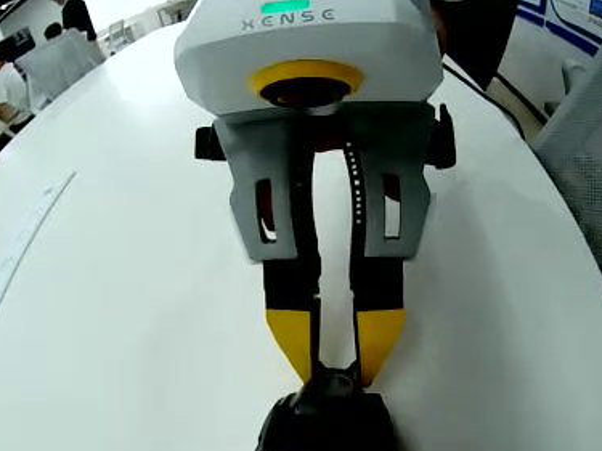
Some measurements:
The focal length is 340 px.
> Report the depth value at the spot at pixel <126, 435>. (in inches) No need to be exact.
6 inches
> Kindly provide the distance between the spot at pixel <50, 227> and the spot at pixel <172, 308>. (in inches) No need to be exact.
10 inches
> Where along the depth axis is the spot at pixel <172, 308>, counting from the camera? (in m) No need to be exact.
0.22 metres
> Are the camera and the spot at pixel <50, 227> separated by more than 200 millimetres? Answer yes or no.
yes
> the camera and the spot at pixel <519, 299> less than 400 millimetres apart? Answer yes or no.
yes
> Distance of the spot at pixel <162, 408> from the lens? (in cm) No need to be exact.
17 centimetres
